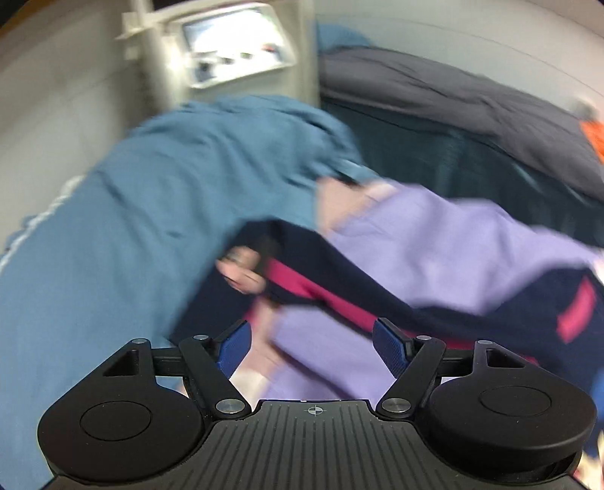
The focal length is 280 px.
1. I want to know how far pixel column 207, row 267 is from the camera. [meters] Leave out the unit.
0.267
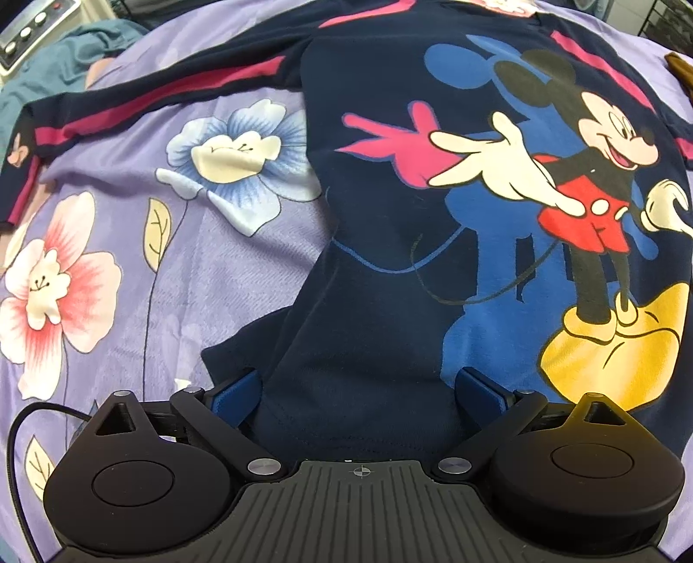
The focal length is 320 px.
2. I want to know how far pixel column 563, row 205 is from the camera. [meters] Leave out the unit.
0.162
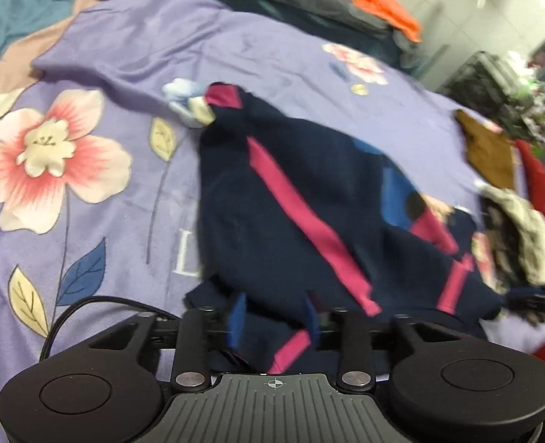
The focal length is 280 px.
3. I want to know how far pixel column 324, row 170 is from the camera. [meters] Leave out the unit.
0.250
